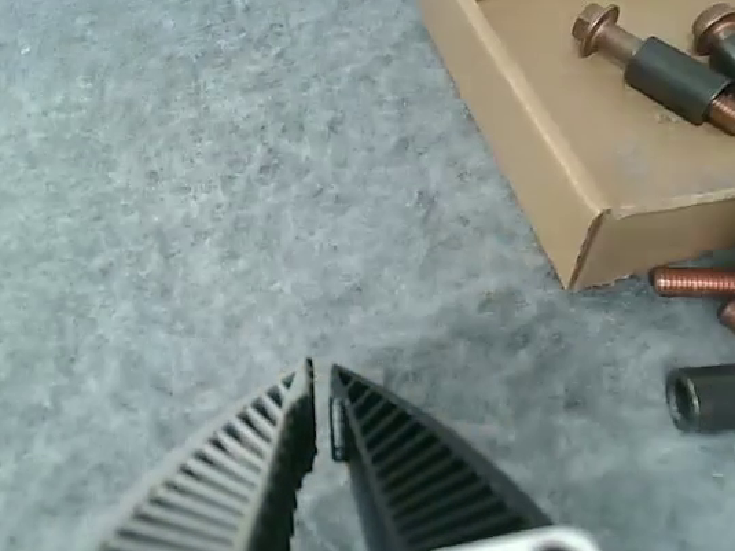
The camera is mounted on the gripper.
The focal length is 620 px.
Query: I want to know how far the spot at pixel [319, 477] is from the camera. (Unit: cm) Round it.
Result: 16 centimeters
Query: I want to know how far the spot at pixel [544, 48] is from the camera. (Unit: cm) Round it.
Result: 23 centimeters
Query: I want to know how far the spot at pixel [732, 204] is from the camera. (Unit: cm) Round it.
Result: 16 centimeters
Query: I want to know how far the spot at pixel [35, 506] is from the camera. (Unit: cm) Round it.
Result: 16 centimeters
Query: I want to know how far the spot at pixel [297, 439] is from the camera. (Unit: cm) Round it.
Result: 11 centimeters
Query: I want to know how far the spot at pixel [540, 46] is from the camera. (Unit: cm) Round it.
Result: 23 centimeters
